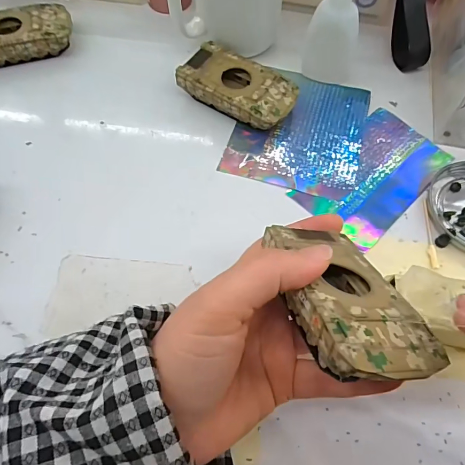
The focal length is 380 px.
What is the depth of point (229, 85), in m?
0.310
